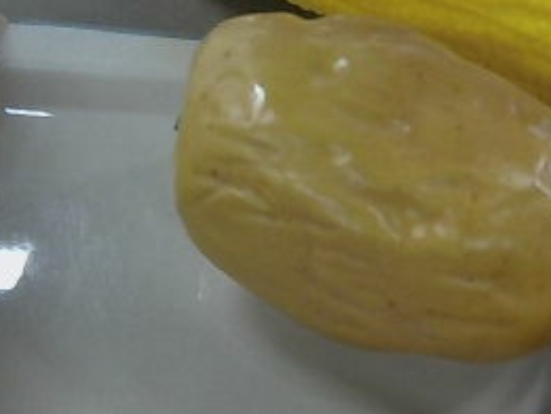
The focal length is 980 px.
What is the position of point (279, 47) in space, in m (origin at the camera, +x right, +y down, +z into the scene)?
(0.001, -0.030, 0.186)

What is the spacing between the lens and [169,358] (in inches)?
8.40

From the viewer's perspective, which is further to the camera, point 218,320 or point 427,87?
point 218,320

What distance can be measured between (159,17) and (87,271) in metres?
0.081

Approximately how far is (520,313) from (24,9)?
16.6cm

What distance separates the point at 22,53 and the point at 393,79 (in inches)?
4.49

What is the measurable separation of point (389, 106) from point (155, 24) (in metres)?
0.111

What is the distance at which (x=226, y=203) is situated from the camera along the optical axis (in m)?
0.180

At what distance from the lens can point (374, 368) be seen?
21.0 cm

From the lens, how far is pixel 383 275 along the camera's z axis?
0.175 m

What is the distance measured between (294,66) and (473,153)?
3.7 centimetres

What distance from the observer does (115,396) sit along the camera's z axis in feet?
0.686

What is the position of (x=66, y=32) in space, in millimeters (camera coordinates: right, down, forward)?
(-53, -45, 261)

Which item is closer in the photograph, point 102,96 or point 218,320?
point 218,320

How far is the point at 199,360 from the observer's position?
21.3 cm

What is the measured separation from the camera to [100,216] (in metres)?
0.235

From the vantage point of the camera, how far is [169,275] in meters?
0.225

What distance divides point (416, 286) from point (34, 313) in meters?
0.090

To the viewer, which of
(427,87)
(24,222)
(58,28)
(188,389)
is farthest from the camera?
(58,28)

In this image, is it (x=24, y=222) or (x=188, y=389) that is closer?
(x=188, y=389)

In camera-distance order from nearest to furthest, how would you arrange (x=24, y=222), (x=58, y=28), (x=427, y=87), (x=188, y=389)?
(x=427, y=87), (x=188, y=389), (x=24, y=222), (x=58, y=28)

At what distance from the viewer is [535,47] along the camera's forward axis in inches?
8.27

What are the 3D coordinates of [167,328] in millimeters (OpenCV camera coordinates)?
(-23, 26, 217)
